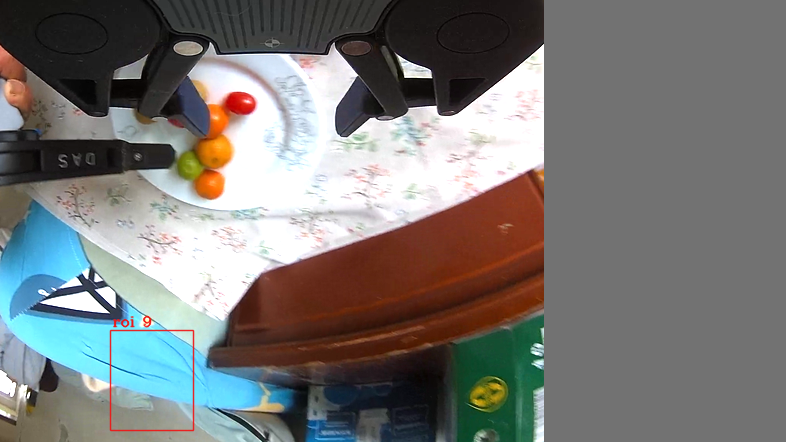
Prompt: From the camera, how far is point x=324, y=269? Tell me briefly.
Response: Point x=324, y=269 has a depth from the camera of 0.361m.

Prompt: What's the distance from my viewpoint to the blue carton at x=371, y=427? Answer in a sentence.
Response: From where the picture was taken, the blue carton at x=371, y=427 is about 0.377m away.

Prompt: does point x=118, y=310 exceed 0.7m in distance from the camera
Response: No.

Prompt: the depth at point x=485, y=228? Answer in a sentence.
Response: The distance between the camera and point x=485, y=228 comes out to 0.245m.

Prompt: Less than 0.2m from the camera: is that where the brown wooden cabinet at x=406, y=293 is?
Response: No.

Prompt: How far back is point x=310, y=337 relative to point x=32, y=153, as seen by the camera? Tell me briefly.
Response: The depth of point x=310, y=337 exceeds that of point x=32, y=153 by 0.220m.

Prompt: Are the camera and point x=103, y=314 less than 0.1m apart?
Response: No.

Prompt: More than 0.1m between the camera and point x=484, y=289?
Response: Yes.

